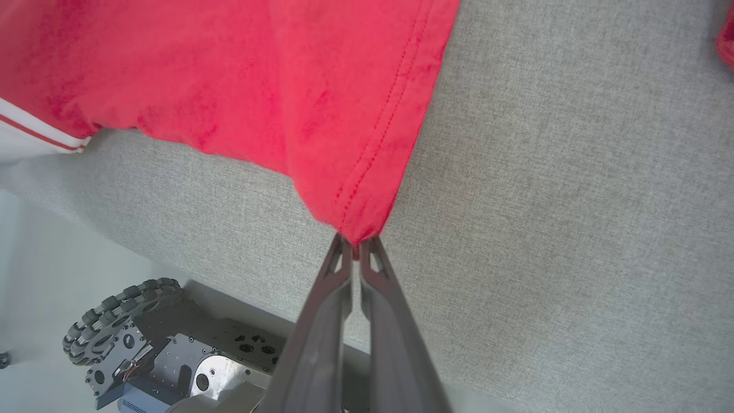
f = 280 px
Input: What is the distance between the camera and the perforated metal base plate seen at (192, 364)?
Output: roughly 37.4 centimetres
Input: how much further is point (120, 136) than point (421, 262) from the cam
Output: roughly 4.4 centimetres
Input: What depth does the camera see point (653, 92) at?
Output: roughly 12.6 centimetres
Input: Compare point (491, 79) with point (171, 50): which one is closer to the camera?
Output: point (491, 79)
Input: Please compute the straight-line distance between the perforated metal base plate seen at (192, 364) and point (653, 92).
Output: roughly 52.1 centimetres
Input: Tell me the distance from the viewpoint to point (427, 200).
Output: roughly 15.1 centimetres
